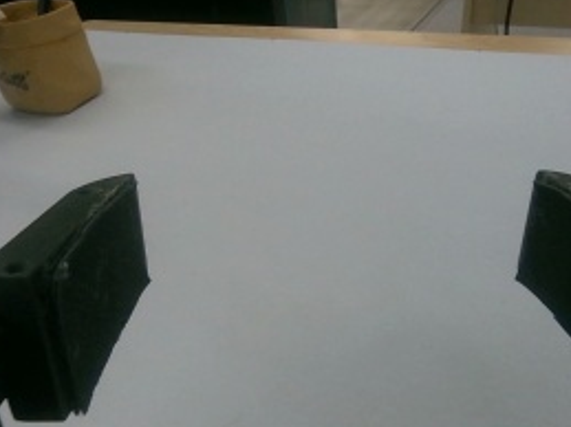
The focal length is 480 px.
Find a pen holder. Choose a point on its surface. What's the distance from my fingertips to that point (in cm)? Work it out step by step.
Where the fingertips would meet: pixel (337, 241), depth ≈ 11.2 cm
Pen holder: pixel (45, 71), depth ≈ 37.4 cm
Ahead = object depth − fingertip depth = 37.4 − 11.2 = 26.2 cm
Right of the fingertips ≈ -20.8 cm
Down from the fingertips ≈ -11.8 cm
Distance = √(ahead² + right² + down²) = √(26.2² + (-20.8)² + (-11.8)²) = 35.5 cm
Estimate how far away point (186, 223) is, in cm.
26.1
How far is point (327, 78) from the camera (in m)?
0.396
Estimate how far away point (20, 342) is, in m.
0.069
